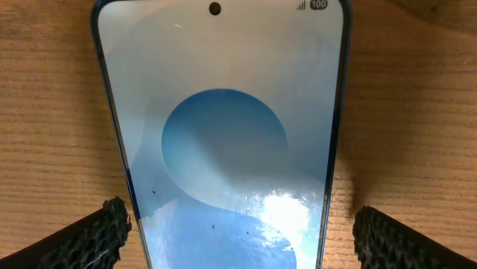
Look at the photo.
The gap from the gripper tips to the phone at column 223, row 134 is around 0.037 metres.
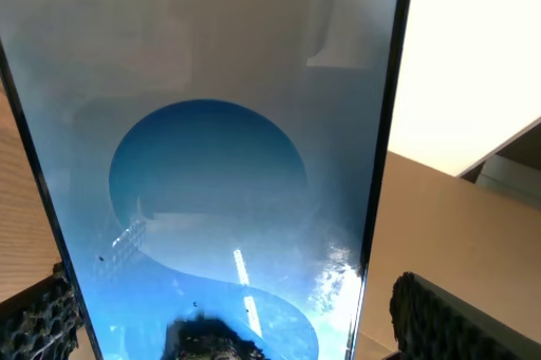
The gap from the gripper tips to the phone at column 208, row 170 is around 0.040 metres.
